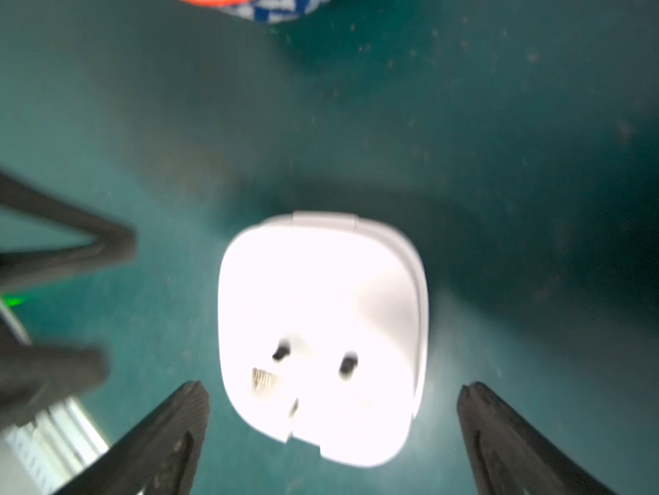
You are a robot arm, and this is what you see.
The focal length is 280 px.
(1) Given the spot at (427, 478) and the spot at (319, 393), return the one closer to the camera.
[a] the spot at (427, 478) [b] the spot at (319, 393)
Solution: [b] the spot at (319, 393)
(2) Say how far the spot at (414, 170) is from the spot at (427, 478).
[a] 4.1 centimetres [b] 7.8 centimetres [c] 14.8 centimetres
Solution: [c] 14.8 centimetres
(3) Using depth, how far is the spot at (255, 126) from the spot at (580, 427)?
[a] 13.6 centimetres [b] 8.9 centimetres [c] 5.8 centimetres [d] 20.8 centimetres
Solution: [d] 20.8 centimetres
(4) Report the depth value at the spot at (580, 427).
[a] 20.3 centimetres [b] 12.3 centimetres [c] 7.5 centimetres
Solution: [b] 12.3 centimetres
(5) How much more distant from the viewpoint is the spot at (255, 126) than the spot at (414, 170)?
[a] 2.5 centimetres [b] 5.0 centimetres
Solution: [a] 2.5 centimetres
